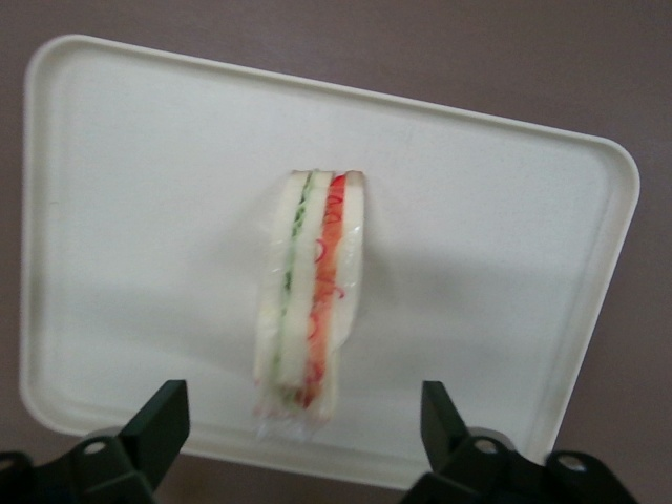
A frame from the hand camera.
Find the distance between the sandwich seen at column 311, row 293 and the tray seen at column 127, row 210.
roughly 14.5 cm
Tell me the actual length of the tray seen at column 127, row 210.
It's 38.9 cm long.
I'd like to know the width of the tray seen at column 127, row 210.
I'd say 27.4 cm.
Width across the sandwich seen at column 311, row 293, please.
My estimate is 5.1 cm.
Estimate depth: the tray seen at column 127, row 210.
Looks like 26.7 cm.
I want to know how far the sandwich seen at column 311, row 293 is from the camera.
21.3 cm, roughly.
